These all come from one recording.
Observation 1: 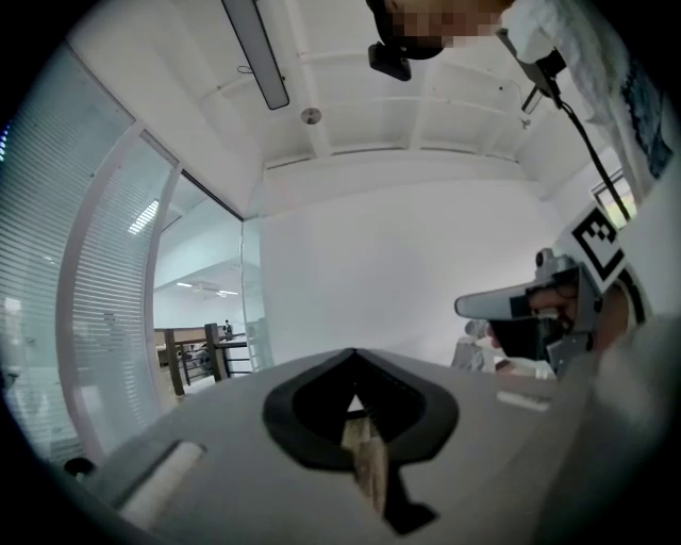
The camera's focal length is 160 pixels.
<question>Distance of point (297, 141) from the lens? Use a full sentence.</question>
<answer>The distance from the camera to point (297, 141) is 1.96 m.</answer>
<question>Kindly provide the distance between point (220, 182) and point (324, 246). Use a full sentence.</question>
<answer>The direct distance between point (220, 182) and point (324, 246) works out to 1.17 m.</answer>
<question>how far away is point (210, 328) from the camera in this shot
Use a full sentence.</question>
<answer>From the lens, point (210, 328) is about 1.62 m away.</answer>
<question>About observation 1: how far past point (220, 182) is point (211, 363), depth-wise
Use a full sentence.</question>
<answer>The front-to-back separation from point (220, 182) back to point (211, 363) is 0.37 m.</answer>
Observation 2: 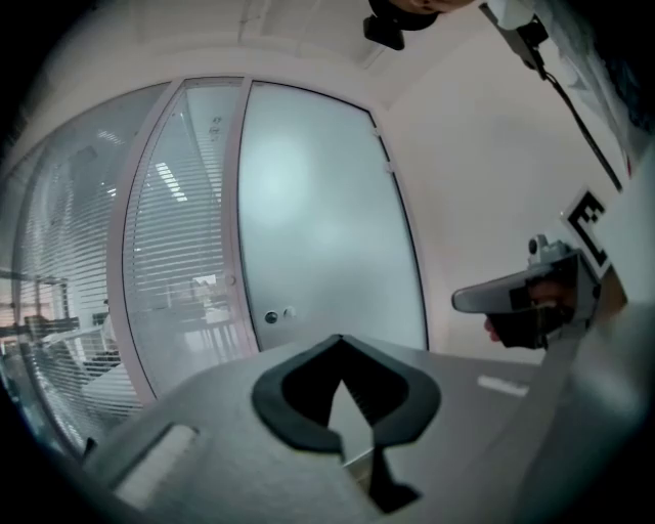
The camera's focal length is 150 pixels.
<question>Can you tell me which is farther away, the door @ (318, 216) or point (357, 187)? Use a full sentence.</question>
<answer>Looking at the door @ (318, 216) and point (357, 187), the one further back is point (357, 187).</answer>
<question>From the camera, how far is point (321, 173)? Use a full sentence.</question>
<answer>Measured from the camera, point (321, 173) is 0.62 m away.</answer>
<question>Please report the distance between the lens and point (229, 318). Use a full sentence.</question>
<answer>Looking through the camera, point (229, 318) is about 0.39 m away.</answer>
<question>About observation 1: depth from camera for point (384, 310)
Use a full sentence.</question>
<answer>The z-distance from the camera to point (384, 310) is 1.46 m.</answer>
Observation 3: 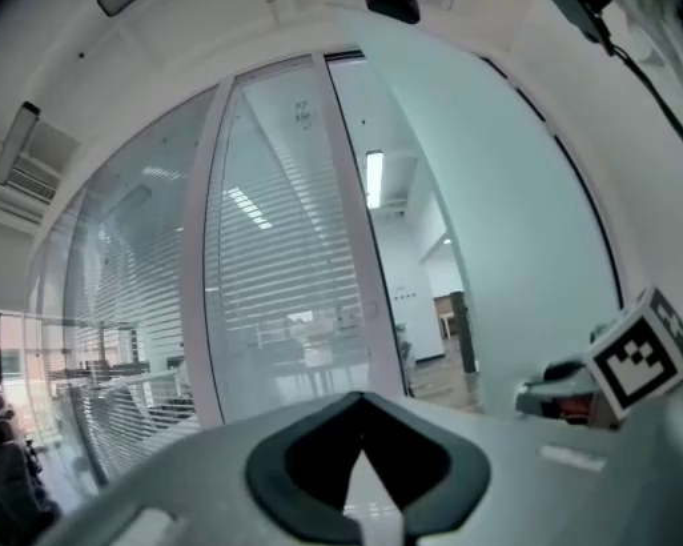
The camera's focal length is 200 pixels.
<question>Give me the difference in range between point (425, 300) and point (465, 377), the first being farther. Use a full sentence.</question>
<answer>The front-to-back separation from point (465, 377) back to point (425, 300) is 1.45 m.</answer>
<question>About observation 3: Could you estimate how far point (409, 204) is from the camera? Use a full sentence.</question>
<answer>Point (409, 204) lies at roughly 3.65 m from the camera.</answer>
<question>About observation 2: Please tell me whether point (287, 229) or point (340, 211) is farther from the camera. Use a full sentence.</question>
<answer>Between point (287, 229) and point (340, 211), the object deeper in the scene is point (340, 211).</answer>
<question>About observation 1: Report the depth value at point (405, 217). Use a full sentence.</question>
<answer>From where the picture was taken, point (405, 217) is about 1.68 m away.</answer>
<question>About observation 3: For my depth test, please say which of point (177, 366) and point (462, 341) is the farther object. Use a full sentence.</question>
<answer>Of point (177, 366) and point (462, 341), the one sitting further away is point (462, 341).</answer>
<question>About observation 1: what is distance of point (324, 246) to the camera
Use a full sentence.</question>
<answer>Looking through the camera, point (324, 246) is about 1.65 m away.</answer>
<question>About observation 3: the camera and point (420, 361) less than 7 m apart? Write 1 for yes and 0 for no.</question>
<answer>1</answer>
